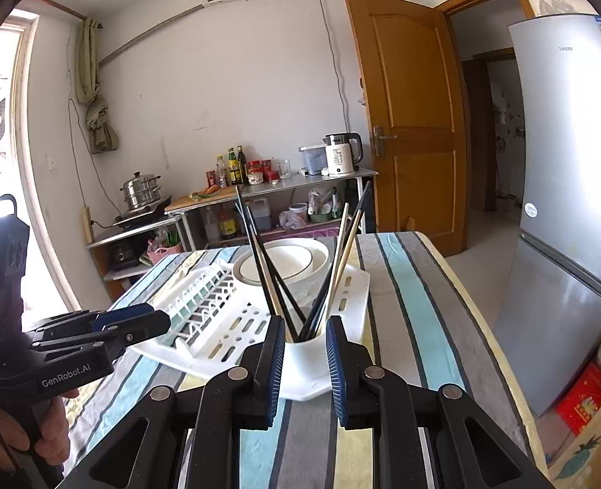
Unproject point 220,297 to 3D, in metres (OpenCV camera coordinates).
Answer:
(-0.153, 0.099, 0.462)

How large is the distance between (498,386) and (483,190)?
3119 mm

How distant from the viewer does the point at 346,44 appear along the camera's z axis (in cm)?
142.5

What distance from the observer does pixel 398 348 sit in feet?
0.97

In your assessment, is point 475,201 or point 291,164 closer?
point 291,164

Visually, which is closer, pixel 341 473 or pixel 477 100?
pixel 341 473

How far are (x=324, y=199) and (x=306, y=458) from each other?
1.60 metres

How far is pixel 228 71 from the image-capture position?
56.18 inches

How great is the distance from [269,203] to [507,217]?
109.06 inches

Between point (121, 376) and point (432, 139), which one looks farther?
point (432, 139)

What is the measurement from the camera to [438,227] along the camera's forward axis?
167.7 centimetres

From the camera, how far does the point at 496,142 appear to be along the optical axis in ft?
7.82

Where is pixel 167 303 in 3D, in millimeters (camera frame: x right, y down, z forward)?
(-269, 115, 457)

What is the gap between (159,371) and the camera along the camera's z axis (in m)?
0.30

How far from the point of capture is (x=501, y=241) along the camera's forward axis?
187.6 cm

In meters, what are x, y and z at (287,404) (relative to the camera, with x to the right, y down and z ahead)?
(-0.015, 0.177, 0.245)

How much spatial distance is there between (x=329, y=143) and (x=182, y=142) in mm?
1022

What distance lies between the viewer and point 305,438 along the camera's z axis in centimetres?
20.3

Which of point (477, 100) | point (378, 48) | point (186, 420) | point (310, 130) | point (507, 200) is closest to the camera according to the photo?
point (186, 420)

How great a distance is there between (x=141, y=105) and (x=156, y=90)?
0.16m

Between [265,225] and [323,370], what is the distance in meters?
1.49

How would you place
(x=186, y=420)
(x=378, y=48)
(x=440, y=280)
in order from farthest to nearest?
(x=378, y=48), (x=440, y=280), (x=186, y=420)

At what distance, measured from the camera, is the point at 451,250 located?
1768mm
